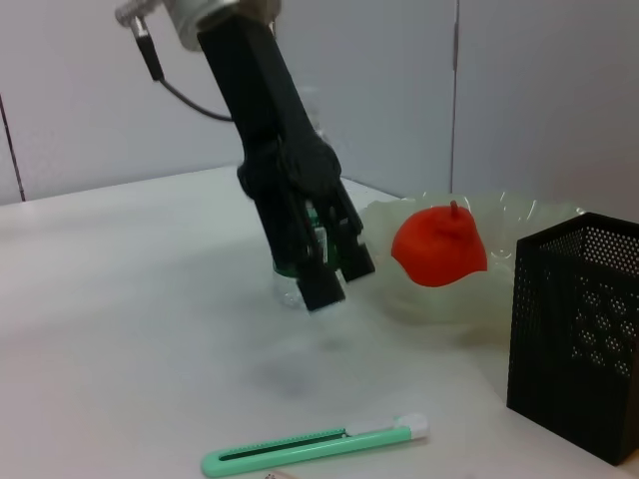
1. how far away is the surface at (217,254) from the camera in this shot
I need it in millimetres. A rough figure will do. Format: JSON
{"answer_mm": 633}
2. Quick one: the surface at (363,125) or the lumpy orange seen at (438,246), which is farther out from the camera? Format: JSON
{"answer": "surface at (363,125)"}
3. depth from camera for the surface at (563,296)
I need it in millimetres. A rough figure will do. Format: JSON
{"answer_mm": 321}
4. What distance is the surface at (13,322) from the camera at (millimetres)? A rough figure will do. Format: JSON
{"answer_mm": 510}
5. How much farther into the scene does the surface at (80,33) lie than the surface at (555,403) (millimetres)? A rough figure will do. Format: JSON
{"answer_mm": 481}
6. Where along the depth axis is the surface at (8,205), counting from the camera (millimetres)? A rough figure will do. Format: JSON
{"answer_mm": 828}
